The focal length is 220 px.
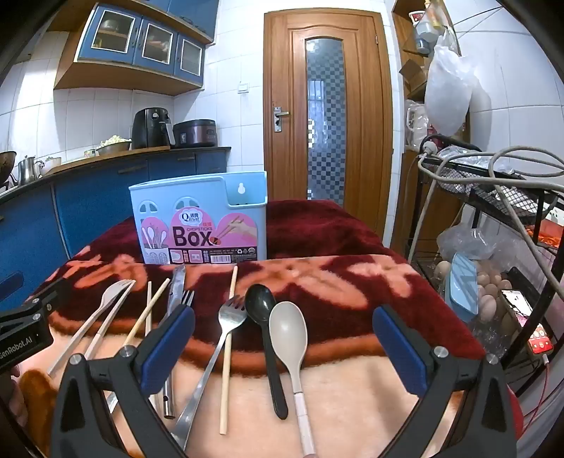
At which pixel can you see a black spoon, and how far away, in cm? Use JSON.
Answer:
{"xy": [263, 310], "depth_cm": 16.9}

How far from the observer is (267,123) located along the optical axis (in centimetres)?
131.3

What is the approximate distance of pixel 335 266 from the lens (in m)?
0.25

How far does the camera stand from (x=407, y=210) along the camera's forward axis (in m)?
1.02

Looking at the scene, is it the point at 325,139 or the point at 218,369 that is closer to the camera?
the point at 218,369

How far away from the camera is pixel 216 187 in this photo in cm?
23.6

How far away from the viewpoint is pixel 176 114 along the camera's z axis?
1.39 m

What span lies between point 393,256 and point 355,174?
121.2 cm

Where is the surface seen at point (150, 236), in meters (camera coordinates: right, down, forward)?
(-0.179, -0.010, 0.255)

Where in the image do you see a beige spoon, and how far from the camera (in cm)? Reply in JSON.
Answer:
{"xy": [288, 328], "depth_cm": 15.4}

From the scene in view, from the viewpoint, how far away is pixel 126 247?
0.32 meters

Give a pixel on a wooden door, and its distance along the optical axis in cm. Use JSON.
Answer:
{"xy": [324, 106], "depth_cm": 119.3}

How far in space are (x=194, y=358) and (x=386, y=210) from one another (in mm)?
1493

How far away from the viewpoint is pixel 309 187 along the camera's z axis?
4.752 feet

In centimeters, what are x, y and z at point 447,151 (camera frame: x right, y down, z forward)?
(34.5, -19.5, 32.4)

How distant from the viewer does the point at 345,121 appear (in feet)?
3.96

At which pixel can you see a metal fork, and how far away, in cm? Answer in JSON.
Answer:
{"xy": [226, 324], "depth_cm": 15.7}

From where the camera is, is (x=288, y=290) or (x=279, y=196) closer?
(x=288, y=290)

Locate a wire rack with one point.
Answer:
(497,183)

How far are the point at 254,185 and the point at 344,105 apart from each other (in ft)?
4.19

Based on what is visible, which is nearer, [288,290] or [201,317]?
[201,317]

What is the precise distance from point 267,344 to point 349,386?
0.06m
